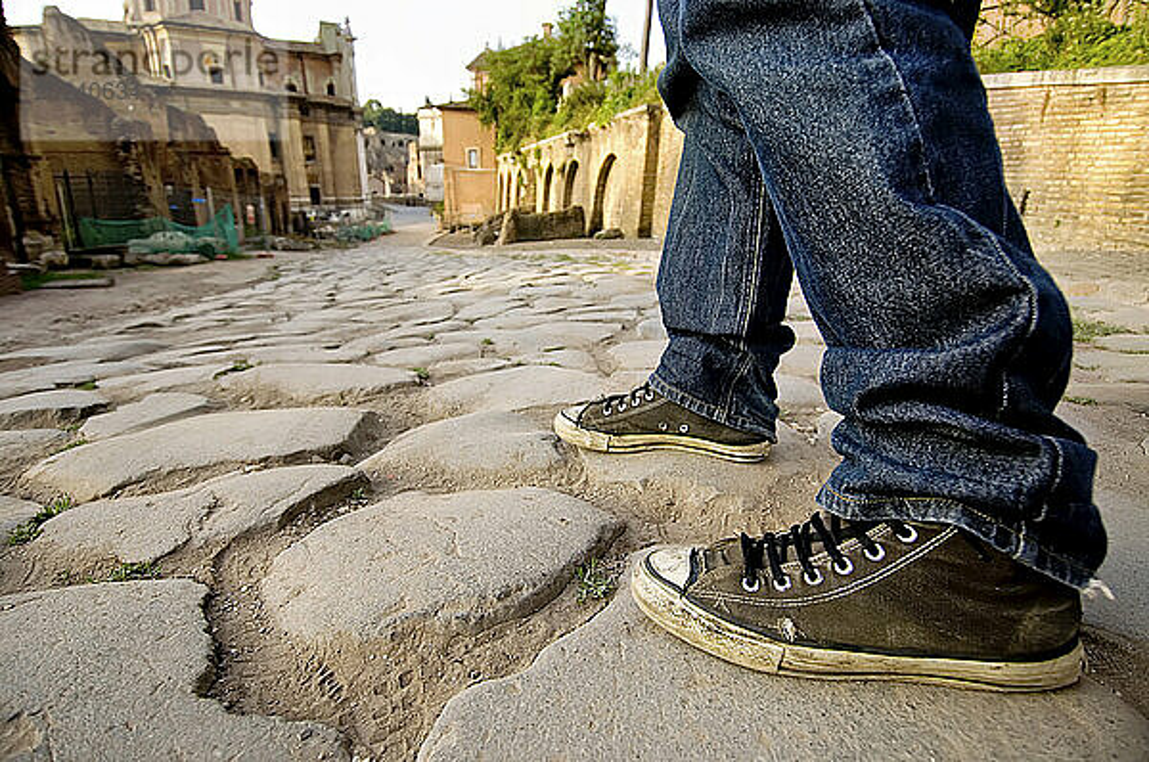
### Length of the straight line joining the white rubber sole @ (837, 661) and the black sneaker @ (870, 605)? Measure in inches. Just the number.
1.7

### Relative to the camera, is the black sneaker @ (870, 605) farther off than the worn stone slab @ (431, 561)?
No.

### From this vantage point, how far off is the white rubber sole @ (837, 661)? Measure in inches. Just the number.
18.5

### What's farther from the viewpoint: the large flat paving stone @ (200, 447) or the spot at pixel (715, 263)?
large flat paving stone @ (200, 447)

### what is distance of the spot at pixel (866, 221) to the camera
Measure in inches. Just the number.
18.6

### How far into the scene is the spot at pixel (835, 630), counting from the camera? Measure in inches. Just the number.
18.8

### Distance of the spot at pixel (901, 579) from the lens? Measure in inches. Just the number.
18.8

